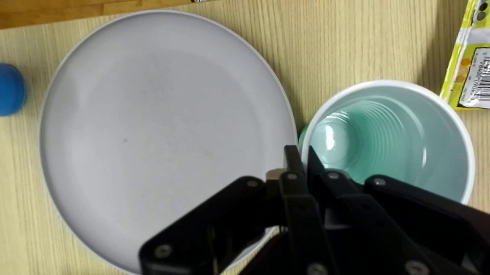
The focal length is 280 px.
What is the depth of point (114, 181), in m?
0.295
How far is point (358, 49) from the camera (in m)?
0.253
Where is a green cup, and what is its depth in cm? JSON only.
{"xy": [397, 133], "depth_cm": 20.3}
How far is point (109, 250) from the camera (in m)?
0.296
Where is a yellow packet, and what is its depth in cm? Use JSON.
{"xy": [469, 76], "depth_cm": 21.1}
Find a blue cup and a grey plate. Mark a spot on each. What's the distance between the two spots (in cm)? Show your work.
Blue cup: at (11, 89), depth ≈ 28.5 cm
Grey plate: at (164, 125), depth ≈ 28.2 cm
Difference across the image ≈ 16.0 cm
Depth difference = 28.5 - 28.2 = 0.3 cm
Distance = √(difference across the image² + depth difference²) = √(16.0² + 0.3²) = 16.0 cm
